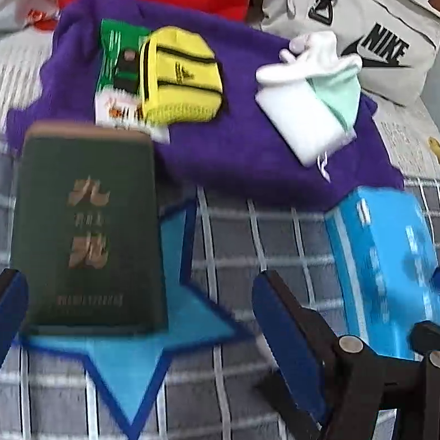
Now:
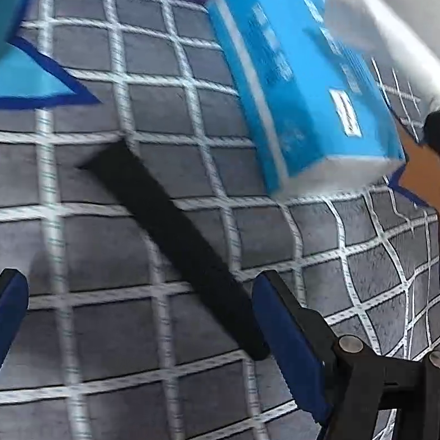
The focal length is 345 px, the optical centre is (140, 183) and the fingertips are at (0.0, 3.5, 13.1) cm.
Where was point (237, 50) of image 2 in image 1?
[349, 273]
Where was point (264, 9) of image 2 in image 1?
[377, 253]
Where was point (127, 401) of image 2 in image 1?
out of view
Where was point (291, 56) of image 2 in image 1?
[392, 302]
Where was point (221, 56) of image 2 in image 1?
[334, 269]
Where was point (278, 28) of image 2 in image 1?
[384, 271]
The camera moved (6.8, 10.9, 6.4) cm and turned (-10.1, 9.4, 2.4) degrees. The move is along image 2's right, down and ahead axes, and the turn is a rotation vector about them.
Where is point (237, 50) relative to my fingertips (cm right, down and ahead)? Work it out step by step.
Match in image 1: (349, 273)
Lens distortion: too large to triangulate
Depth ≈ 20.7 cm
Right of the camera ≈ 6.4 cm
Down from the camera ≈ -8.7 cm
Offset = (right, down, depth) - fingertips = (6.4, -8.7, 20.7) - (0.0, 3.5, 13.1) = (6.4, -12.2, 7.6) cm
Would closing now pinch that exact spot? no
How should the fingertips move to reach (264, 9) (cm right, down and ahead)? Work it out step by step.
Match in image 1: (377, 253)
Lens distortion: too large to triangulate
Depth ≈ 17.5 cm
Right of the camera ≈ 7.3 cm
Down from the camera ≈ -10.2 cm
Offset = (right, down, depth) - fingertips = (7.3, -10.2, 17.5) - (0.0, 3.5, 13.1) = (7.3, -13.7, 4.4) cm
Would closing now pinch that exact spot? no
